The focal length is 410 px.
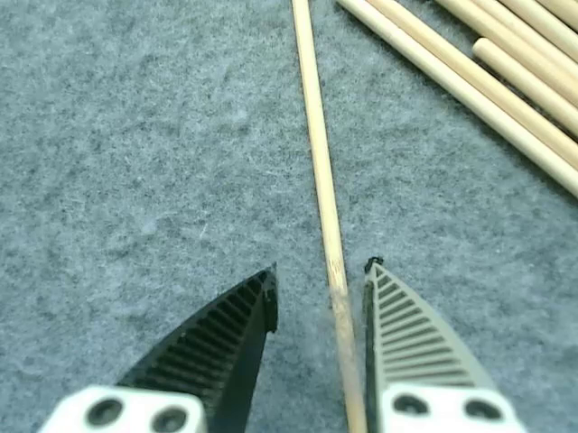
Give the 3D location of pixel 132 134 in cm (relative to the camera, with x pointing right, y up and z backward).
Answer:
(-5.8, 3.0, -15.0)

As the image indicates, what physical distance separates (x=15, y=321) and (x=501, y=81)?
0.188 m

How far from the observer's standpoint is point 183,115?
14.7cm

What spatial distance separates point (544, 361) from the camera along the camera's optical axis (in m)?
0.123

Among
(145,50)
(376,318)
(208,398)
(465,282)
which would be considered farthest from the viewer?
(145,50)

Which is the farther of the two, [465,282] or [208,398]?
[465,282]

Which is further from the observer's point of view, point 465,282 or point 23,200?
point 23,200

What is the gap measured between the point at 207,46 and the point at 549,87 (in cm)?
11.4

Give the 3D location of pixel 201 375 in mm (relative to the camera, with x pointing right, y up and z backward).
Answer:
(-18, -33, -86)

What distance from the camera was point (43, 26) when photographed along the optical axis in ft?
0.523

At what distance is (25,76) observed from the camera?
0.158 m

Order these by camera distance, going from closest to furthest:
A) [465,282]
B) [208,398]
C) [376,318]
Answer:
[208,398]
[376,318]
[465,282]

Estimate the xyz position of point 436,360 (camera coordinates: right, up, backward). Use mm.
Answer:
(31, -30, -86)

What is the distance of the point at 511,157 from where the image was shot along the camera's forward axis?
0.130 meters

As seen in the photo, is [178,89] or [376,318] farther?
[178,89]

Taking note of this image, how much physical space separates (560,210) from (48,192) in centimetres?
17.6

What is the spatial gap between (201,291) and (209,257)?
0.47 inches

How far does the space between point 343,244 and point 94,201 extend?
0.092 metres

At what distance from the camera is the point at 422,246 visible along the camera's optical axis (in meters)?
0.132

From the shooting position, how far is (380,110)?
13.7 cm

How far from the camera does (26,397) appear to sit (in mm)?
147

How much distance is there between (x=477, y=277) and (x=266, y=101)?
0.298 feet

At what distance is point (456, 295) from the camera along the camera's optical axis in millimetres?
129
